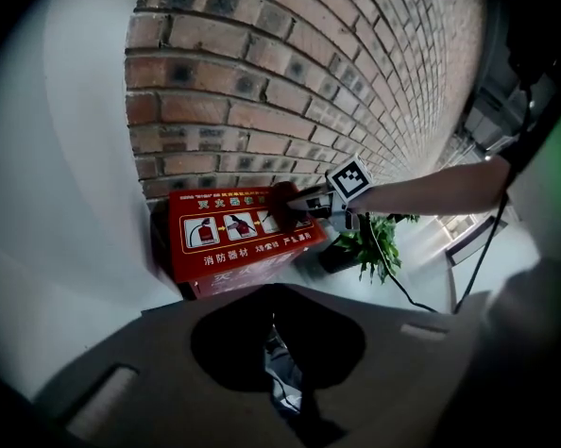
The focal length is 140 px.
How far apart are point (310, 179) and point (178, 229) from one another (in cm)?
49.9

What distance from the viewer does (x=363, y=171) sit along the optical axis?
22.9 cm

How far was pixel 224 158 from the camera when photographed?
11.70 inches

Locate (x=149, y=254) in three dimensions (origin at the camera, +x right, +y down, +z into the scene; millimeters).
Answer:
(-271, 68, 229)

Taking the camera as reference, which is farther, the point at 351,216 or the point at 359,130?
the point at 359,130

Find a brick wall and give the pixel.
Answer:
[303, 82]

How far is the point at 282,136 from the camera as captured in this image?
1.060ft

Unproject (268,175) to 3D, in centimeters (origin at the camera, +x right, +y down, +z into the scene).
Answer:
(-3.6, -15.0, 42.4)

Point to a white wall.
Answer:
(76, 167)

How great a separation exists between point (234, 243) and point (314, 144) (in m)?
0.37

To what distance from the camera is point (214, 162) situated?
11.53 inches

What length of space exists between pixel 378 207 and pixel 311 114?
27.4cm

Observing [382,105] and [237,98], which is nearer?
[237,98]

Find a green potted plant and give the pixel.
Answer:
(373, 244)

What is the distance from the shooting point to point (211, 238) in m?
0.25

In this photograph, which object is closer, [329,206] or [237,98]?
[237,98]

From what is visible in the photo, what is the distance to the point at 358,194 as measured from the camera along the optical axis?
0.25m

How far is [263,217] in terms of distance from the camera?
13.15 inches

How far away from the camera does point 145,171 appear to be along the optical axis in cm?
20.9

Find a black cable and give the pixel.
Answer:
[406, 293]

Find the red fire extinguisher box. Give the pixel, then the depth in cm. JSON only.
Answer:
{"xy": [222, 242], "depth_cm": 25.9}

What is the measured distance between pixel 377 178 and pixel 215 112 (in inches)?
50.71
